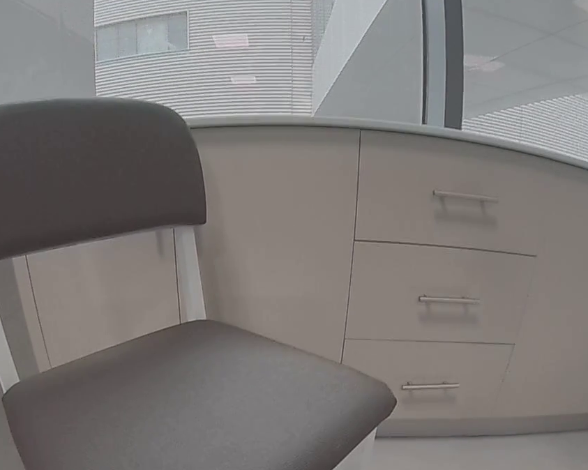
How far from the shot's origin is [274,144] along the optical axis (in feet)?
2.416

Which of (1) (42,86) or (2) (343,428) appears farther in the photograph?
(1) (42,86)

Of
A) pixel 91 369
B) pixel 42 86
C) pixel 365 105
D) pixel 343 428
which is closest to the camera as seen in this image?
pixel 343 428

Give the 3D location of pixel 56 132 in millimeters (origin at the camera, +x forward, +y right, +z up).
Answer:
(421, -298, 152)

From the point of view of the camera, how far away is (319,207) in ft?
2.493

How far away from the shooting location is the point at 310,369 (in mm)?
422

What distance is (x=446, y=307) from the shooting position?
2.650ft

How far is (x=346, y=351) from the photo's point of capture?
2.668 ft

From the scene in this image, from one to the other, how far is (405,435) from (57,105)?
3.632 feet

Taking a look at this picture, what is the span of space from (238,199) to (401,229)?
341mm

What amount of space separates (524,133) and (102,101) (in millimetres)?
1335

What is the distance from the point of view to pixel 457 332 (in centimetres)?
82.0

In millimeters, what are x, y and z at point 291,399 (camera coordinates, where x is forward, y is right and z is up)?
(353, 0, -171)

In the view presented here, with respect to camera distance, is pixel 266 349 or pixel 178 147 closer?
pixel 266 349

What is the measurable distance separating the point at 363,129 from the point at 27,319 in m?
0.886

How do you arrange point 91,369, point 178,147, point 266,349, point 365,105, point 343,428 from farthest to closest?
point 365,105, point 178,147, point 266,349, point 91,369, point 343,428

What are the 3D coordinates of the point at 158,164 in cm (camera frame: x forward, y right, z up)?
(54.0, -20.0, 11.4)

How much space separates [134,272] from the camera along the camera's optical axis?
0.751m

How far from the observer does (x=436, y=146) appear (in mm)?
752

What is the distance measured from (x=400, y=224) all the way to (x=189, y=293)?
1.488ft

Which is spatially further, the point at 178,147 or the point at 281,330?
the point at 281,330

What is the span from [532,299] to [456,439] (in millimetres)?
469

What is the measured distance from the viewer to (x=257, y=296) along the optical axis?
780 mm
